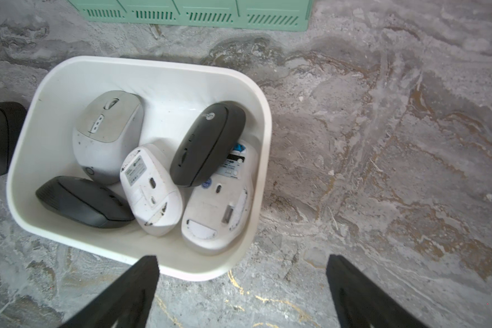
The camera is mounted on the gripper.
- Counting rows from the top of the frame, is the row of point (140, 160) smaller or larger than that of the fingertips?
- The row number is smaller for point (140, 160).
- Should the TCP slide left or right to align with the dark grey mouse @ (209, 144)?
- From what I can see, left.
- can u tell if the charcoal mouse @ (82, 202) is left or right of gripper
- The charcoal mouse @ (82, 202)? left.
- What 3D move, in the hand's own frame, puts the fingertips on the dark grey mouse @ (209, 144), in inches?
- The TCP reaches the dark grey mouse @ (209, 144) after a tool-frame translation of 1.3 inches left, 0.8 inches up and 3.8 inches forward.
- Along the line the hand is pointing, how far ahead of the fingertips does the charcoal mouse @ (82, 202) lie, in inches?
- Still 3.0 inches.
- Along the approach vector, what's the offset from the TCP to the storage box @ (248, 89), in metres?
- 0.110 metres ahead.
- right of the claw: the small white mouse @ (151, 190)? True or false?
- False.
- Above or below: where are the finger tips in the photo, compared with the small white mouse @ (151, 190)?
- In the photo, the finger tips are below the small white mouse @ (151, 190).
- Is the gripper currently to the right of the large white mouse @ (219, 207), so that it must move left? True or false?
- True.
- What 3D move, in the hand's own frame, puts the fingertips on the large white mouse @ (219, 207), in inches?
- Move the gripper 1.0 inches left, 1.1 inches down and 2.9 inches forward.
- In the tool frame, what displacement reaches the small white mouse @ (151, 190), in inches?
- The TCP reaches the small white mouse @ (151, 190) after a tool-frame translation of 3.8 inches left, 1.0 inches down and 3.7 inches forward.
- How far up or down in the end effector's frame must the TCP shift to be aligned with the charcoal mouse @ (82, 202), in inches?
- The TCP, moving up or down in the gripper frame to center on the charcoal mouse @ (82, 202), needs to go 1.0 inches down.
